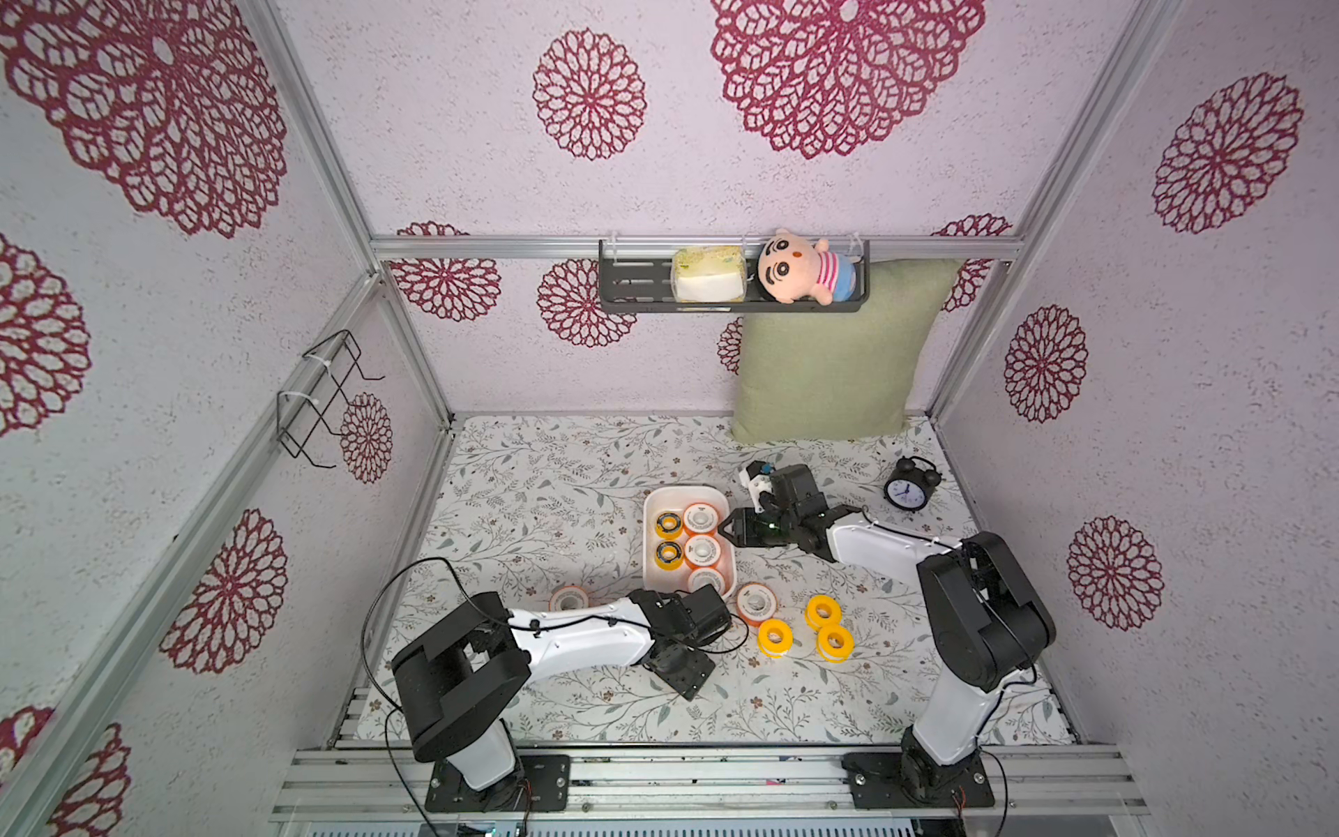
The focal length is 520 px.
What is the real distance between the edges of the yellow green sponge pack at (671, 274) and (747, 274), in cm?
13.3
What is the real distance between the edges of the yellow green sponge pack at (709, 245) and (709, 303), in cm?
10.2
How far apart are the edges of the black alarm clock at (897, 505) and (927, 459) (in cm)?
11.0
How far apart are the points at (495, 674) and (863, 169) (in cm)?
93.9
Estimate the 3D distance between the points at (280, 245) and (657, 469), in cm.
74.1
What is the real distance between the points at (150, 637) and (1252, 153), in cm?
132.7
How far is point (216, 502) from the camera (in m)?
0.62
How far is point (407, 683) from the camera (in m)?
0.46
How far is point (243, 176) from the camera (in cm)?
68.4
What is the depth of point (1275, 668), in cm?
58.1
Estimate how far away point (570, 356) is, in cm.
116.4
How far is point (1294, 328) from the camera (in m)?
0.56
